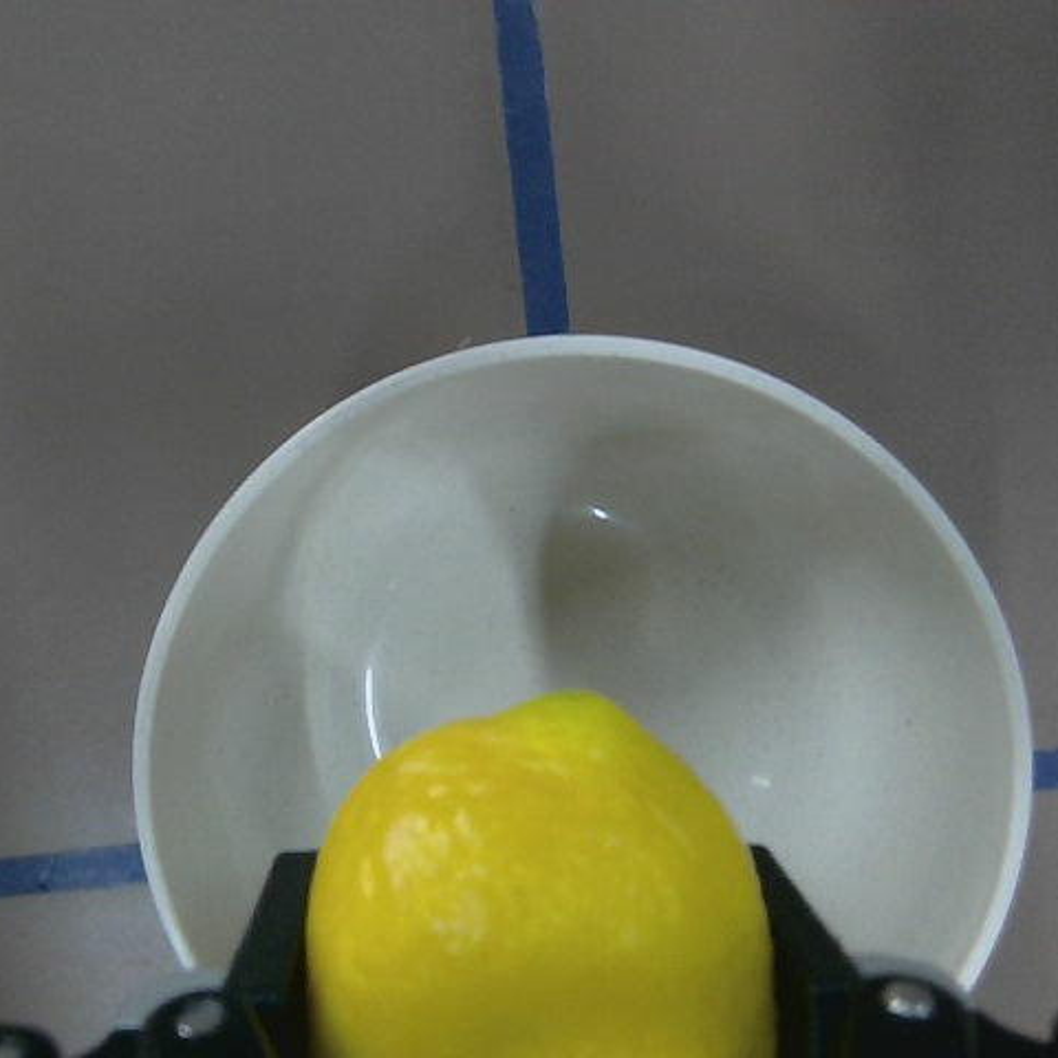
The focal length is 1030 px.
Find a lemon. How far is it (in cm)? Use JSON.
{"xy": [534, 887], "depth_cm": 12.0}
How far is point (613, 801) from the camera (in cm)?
12.6
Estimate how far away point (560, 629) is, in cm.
24.3
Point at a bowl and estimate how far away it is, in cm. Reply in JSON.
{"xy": [631, 519], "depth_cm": 23.9}
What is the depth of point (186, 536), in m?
0.246
